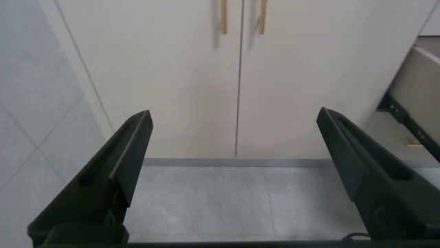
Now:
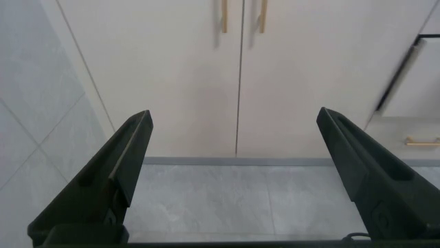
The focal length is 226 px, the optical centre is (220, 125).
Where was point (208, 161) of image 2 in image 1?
[208, 162]
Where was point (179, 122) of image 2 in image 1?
[178, 123]
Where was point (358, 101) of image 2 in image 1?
[358, 102]
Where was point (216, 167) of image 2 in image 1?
[215, 168]
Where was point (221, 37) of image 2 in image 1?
[220, 38]
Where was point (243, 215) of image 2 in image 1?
[243, 216]
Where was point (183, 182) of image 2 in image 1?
[182, 183]
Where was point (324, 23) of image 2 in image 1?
[324, 24]
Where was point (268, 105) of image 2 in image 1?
[268, 106]
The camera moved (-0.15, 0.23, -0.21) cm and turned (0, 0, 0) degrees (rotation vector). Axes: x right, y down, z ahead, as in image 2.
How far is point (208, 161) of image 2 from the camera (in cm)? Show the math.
In image 1: (208, 162)
Lens distortion: small
Without the rotation = (208, 162) rotated by (0, 0, 0) degrees = (208, 162)
Disparity in y = 162 - 161 = 1 px, too small to triangulate
Depth by eye ≈ 93.7 cm
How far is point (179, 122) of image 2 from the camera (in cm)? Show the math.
In image 1: (178, 123)
Lens distortion: small
Without the rotation = (178, 123) rotated by (0, 0, 0) degrees = (178, 123)
Disparity in x = 178 - 179 = -1 px, too small to triangulate
Depth by eye ≈ 72.3 cm
